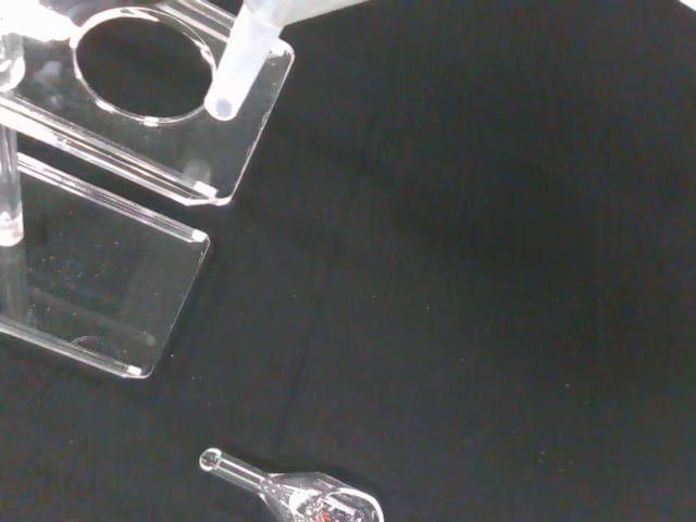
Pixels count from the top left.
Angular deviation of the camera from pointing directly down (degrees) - 33°
